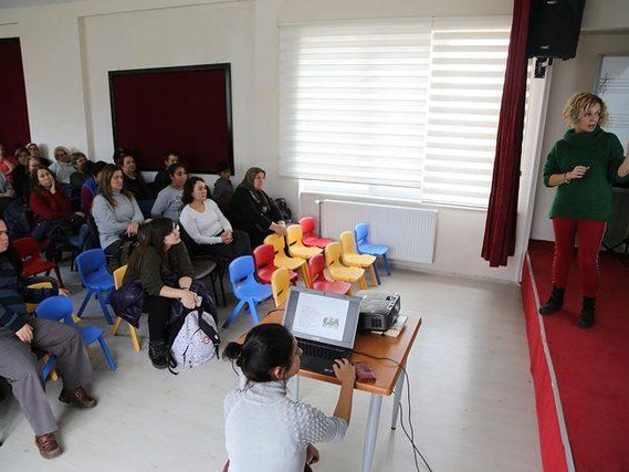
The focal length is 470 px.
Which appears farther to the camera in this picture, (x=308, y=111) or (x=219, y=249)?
(x=308, y=111)

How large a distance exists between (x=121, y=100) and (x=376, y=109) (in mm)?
3917

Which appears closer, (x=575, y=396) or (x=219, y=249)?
(x=575, y=396)

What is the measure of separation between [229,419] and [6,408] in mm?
2194

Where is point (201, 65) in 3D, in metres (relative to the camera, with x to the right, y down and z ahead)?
(-1.50, -2.27, 6.29)

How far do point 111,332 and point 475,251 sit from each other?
12.4 ft

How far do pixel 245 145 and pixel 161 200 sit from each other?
1.52 m

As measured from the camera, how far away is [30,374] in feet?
8.31

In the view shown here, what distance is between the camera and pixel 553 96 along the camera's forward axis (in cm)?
475

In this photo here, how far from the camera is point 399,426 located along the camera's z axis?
9.25 feet

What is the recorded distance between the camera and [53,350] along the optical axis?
2.84 meters

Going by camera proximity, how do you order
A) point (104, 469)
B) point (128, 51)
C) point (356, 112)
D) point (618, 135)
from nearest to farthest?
point (104, 469) < point (618, 135) < point (356, 112) < point (128, 51)

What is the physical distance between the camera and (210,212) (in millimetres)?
4607

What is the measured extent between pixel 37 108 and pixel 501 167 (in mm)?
6937

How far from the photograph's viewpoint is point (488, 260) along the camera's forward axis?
4.94 metres

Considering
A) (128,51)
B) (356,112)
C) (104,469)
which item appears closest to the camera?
(104,469)

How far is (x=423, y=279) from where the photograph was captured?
5.34 meters

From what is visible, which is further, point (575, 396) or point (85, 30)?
point (85, 30)

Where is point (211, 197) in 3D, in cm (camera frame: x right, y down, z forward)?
(-135, -51, 620)

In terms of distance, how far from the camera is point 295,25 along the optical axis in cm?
550

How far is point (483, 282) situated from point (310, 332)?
3543mm

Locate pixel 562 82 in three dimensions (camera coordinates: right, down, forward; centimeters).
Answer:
(243, -151, 470)

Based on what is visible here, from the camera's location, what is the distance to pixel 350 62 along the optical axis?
539cm
